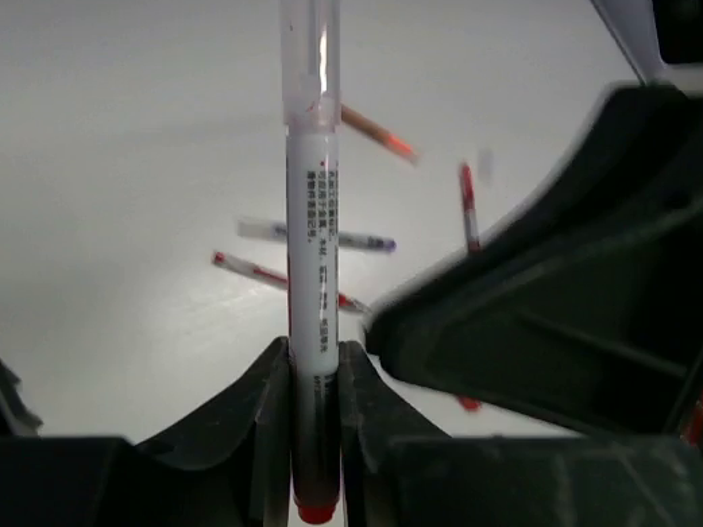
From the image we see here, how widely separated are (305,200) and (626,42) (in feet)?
2.85

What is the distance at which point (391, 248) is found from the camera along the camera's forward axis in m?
0.49

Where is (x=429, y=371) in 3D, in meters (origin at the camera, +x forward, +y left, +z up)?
(0.122, -0.018, -0.025)

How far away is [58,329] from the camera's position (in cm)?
36.4

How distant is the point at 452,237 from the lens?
0.53m

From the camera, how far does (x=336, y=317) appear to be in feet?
0.38

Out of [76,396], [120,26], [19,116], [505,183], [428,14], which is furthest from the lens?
[428,14]

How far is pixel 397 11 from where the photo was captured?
0.63 metres

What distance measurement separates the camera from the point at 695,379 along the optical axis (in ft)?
0.45

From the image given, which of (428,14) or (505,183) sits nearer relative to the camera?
(505,183)

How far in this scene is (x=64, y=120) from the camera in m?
0.43

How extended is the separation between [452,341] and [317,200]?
4.6cm

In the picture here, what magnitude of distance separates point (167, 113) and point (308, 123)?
404 millimetres

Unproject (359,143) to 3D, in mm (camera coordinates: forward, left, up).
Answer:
(530, -8, 118)

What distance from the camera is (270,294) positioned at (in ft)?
1.42

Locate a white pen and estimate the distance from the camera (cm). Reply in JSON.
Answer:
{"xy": [312, 204], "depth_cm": 10.9}

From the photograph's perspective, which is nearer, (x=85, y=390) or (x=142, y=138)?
(x=85, y=390)

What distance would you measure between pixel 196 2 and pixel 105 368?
36.9 centimetres

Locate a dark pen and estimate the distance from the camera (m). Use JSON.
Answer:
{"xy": [362, 243], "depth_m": 0.483}
